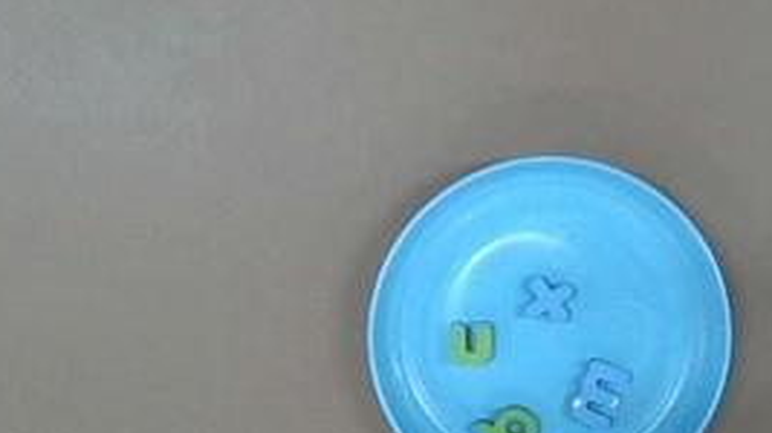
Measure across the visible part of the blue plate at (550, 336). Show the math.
True span ≈ 20.0 cm
Opposite edges: (368, 336), (730, 336)
Apparent span = 730 - 368 = 362 px
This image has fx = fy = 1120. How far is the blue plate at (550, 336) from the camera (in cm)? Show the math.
Distance = focal length * true span / apparent span = 1120 * 20.0 / 362 = 61.9 cm
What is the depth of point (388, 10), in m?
0.631
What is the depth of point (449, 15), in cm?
63.1
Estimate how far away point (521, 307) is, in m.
0.637
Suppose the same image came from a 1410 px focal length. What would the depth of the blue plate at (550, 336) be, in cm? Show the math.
Distance = focal length * true span / apparent span = 1410 * 20.0 / 362 = 77.9 cm
